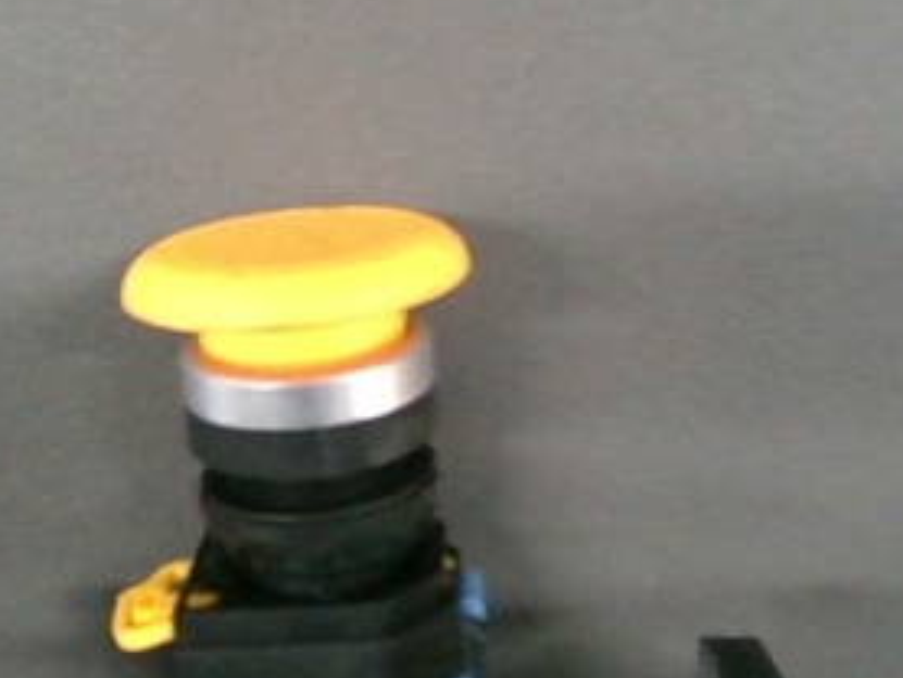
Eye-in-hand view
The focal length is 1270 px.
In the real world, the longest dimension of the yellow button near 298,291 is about 3.9 cm.
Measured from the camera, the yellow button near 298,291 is 14.1 cm away.
